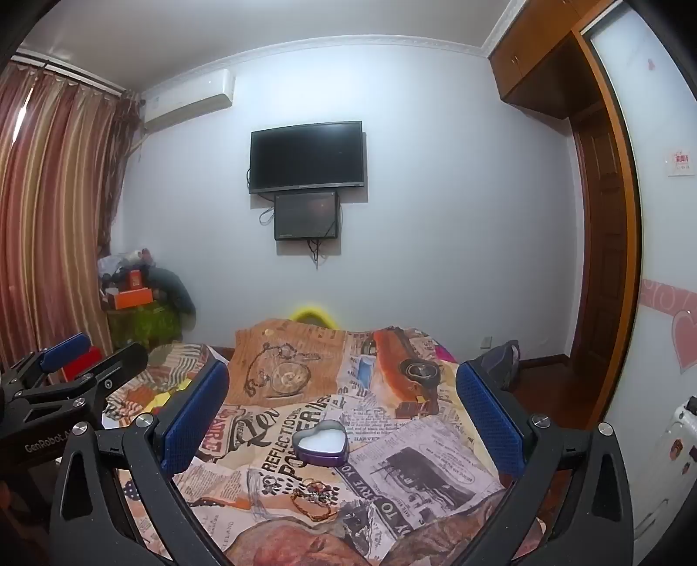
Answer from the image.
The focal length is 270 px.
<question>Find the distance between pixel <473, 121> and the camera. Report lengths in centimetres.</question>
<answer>I'd estimate 141.7 centimetres.</answer>
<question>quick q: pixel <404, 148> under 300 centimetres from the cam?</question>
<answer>yes</answer>
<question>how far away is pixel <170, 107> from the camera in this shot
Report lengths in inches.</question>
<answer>Maybe 56.4 inches.</answer>
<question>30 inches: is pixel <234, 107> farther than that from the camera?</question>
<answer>yes</answer>
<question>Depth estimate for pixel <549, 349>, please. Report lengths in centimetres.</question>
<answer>Estimated at 165.4 centimetres.</answer>
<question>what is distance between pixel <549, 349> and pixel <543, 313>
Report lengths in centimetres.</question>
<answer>I'd say 35.0 centimetres.</answer>
